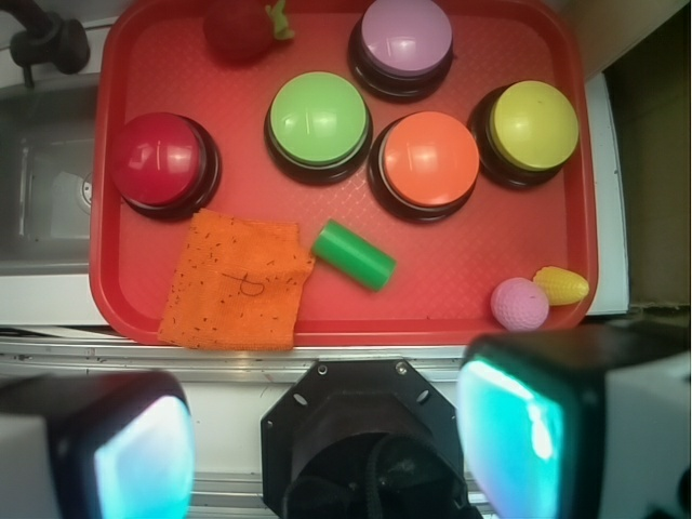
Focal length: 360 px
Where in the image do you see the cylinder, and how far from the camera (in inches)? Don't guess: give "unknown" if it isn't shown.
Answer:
355,253, 10 inches
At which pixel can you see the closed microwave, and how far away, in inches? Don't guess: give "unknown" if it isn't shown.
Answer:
unknown
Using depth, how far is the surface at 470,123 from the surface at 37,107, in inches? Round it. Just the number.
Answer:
15
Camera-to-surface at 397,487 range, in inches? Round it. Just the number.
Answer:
8
